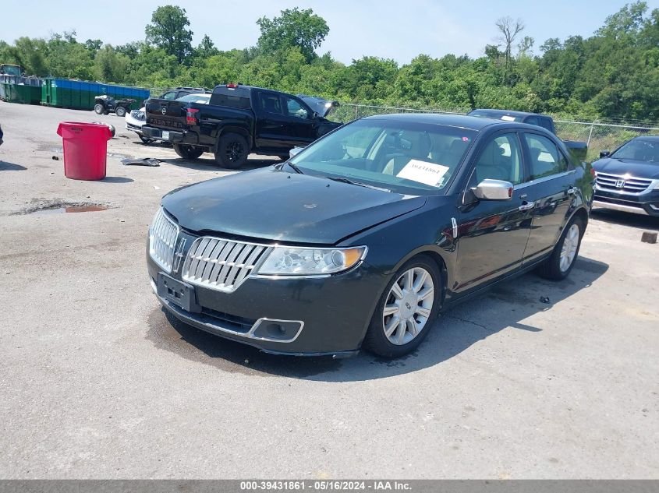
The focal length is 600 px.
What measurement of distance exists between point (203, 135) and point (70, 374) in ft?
34.5

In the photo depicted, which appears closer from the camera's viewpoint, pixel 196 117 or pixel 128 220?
pixel 128 220

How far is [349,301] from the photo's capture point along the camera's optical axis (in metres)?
3.73

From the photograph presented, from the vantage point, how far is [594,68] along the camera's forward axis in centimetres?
5659

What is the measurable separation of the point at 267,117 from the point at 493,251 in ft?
34.2

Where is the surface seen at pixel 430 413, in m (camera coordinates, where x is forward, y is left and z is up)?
(3.54, -0.60, -0.99)

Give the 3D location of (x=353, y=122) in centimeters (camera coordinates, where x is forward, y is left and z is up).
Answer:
(578, -23, 120)

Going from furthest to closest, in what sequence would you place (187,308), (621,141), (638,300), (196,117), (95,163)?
(621,141) → (196,117) → (95,163) → (638,300) → (187,308)

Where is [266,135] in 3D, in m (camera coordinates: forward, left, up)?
(14.62, 1.55, 2.71)

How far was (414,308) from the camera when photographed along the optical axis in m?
4.25

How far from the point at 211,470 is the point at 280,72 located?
2262 inches

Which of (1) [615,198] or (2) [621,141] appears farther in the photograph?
(2) [621,141]

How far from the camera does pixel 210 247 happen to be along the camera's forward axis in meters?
3.80

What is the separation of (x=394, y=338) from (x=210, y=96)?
13.3 m

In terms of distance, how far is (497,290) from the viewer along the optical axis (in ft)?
20.5

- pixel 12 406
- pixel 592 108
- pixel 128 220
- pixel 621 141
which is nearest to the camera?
pixel 12 406

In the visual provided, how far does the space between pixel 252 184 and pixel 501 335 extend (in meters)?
2.38

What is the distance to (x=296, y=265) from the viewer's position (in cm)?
364

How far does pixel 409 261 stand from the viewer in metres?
4.08

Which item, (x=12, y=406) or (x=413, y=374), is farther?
(x=413, y=374)

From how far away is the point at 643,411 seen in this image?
384 cm

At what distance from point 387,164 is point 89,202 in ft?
17.8

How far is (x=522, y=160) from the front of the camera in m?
5.61
